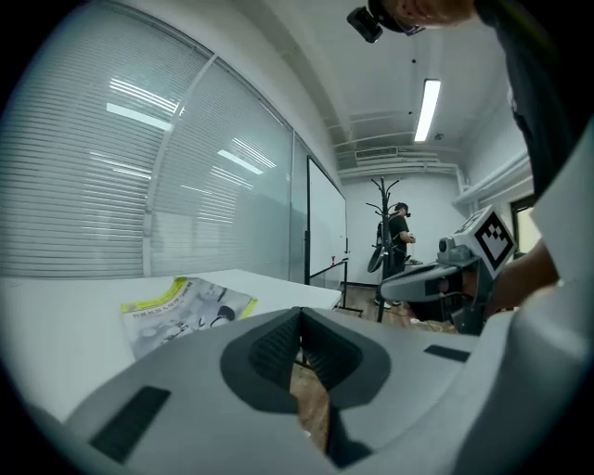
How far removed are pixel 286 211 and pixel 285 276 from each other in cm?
60.4

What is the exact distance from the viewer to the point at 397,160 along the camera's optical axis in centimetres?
227.6

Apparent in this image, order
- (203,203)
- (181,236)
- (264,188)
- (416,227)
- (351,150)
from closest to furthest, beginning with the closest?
(181,236) → (203,203) → (264,188) → (416,227) → (351,150)

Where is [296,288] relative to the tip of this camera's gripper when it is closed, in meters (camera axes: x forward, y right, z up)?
(0.364, -0.010, -0.129)

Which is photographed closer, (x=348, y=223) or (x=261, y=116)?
(x=261, y=116)

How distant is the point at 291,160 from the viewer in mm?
1355

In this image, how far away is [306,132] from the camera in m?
1.653

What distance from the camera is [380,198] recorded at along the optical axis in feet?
9.257

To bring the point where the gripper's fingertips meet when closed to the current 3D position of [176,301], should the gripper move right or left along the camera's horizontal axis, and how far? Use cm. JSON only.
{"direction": "left", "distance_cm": 26.2}

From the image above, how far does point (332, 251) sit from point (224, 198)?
3.397 ft

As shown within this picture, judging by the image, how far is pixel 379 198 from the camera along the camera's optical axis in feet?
9.291

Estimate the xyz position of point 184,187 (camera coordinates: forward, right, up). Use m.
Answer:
(0.547, -0.542, 0.237)

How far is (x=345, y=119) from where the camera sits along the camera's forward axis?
205.4 centimetres

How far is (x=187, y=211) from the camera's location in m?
0.570

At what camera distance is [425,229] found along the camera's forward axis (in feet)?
7.556

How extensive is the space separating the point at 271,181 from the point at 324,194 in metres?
0.461

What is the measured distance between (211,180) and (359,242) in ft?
9.868

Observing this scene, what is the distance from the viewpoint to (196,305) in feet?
0.695

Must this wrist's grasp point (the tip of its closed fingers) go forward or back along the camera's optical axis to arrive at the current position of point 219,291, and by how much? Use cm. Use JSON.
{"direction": "forward", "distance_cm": 11.8}

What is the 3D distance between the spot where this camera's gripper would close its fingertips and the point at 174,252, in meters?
0.698

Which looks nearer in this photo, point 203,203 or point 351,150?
point 203,203

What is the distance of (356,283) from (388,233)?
2132 mm

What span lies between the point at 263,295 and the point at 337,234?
123.0 cm

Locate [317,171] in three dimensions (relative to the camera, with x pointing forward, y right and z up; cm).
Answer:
(106.5, 16.7, 53.4)

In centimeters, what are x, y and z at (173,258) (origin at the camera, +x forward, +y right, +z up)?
(51.1, -56.3, -9.7)

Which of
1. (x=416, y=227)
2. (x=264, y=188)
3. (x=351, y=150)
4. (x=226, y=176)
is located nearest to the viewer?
(x=226, y=176)

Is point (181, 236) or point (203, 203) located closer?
point (181, 236)
